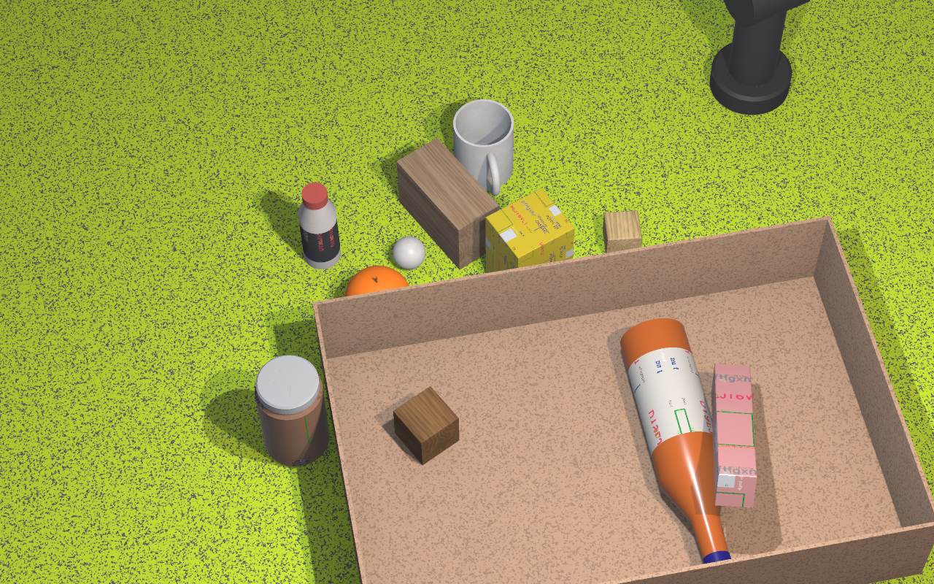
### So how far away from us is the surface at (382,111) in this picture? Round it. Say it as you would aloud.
Eight feet.

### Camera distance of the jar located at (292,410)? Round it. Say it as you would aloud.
Seven feet.

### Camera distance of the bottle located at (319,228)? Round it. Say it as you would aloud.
Seven feet.

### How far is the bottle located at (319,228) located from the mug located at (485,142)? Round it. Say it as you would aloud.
One foot.

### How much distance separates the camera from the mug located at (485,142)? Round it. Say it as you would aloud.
Eight feet.

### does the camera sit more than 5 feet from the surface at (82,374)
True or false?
True.

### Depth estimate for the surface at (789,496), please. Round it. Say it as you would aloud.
Seven feet.

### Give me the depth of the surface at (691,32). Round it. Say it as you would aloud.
Eight feet.

